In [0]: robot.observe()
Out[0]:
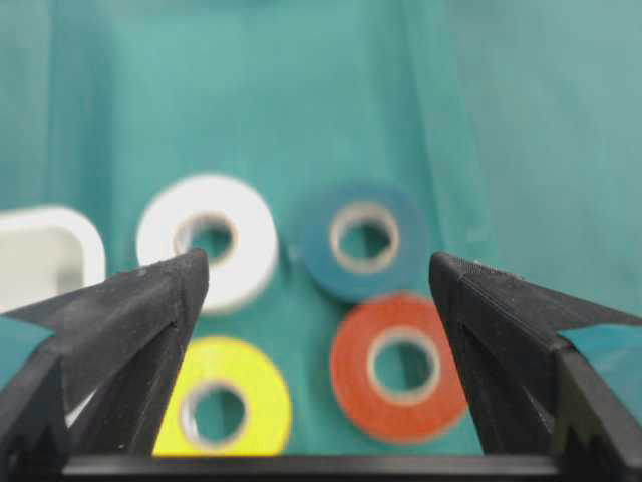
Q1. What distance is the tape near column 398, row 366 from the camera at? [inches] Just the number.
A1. 13.6

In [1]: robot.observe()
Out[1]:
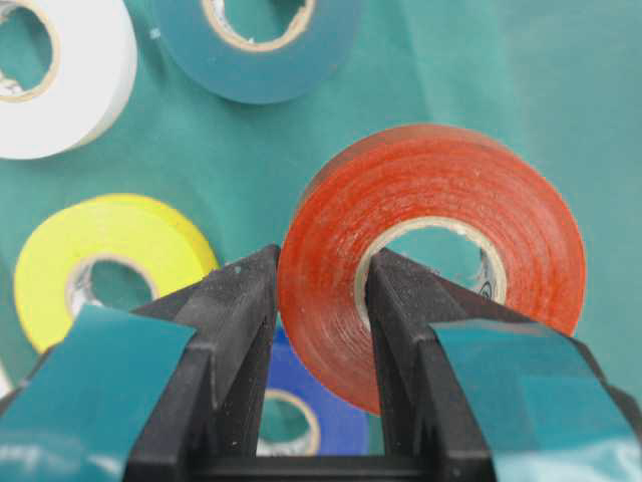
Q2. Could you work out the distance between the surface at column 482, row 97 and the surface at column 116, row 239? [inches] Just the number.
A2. 5.7

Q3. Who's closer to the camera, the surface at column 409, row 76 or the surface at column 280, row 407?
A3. surface at column 409, row 76

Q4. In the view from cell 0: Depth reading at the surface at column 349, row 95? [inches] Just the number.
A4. 16.1

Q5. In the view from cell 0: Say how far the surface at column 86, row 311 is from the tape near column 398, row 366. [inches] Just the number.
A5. 10.1

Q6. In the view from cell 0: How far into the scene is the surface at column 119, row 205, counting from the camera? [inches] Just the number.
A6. 15.4

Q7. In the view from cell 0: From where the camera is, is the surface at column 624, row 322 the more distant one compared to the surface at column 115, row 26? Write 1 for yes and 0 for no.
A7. 0

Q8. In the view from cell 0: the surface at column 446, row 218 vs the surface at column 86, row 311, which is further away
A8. surface at column 446, row 218

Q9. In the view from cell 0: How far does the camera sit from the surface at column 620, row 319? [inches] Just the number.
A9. 4.2

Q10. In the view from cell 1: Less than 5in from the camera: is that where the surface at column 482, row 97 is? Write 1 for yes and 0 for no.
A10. 0

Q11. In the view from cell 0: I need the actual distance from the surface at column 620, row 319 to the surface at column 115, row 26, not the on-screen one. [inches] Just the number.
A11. 16.3

